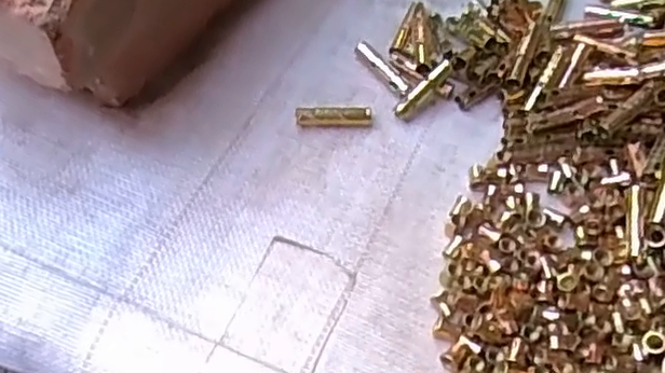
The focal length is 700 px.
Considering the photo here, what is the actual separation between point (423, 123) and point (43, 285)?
0.205m

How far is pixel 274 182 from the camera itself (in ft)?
1.141

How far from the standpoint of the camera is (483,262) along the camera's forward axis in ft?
1.045

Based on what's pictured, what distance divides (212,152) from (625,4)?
10.34 inches

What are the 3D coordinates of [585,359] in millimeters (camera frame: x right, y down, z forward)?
(108, 74, 297)

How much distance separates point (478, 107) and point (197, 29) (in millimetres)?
161

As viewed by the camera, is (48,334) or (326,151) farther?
(326,151)

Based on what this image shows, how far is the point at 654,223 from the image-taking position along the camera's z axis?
13.06 inches

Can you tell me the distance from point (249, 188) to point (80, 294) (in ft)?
0.303

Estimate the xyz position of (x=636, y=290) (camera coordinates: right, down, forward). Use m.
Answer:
(0.139, 0.047, 0.317)

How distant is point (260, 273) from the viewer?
321 millimetres

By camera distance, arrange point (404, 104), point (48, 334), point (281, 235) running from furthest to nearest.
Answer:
1. point (404, 104)
2. point (281, 235)
3. point (48, 334)

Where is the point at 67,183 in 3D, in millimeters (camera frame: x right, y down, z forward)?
(-128, -1, 335)

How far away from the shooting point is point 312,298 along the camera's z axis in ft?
1.036

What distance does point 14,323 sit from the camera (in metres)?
0.304

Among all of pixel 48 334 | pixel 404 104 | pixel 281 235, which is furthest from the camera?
pixel 404 104

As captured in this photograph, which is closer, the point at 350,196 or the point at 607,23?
the point at 350,196

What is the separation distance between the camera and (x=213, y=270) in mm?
319

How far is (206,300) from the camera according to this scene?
1.019 ft

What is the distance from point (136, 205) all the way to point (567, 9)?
11.09 inches

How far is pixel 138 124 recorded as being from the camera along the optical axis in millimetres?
361

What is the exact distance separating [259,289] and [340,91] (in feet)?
0.409

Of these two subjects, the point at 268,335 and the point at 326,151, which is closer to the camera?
the point at 268,335
